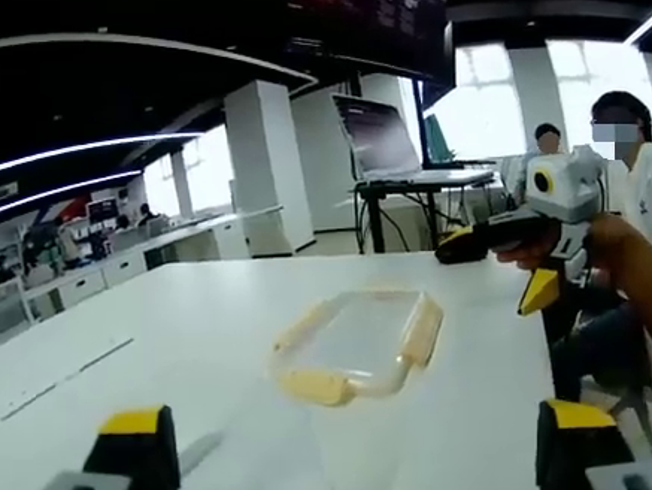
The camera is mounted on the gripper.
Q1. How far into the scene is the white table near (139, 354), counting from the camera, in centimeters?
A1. 38.4 cm or so.

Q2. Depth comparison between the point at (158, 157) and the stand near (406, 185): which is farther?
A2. the point at (158, 157)

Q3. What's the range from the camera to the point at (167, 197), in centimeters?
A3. Roughly 591.8 cm.

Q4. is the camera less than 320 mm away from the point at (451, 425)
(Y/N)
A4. Y

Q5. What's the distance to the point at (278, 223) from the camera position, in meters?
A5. Roughly 4.313 m from the viewpoint.

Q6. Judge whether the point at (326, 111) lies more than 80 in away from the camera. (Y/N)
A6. Y

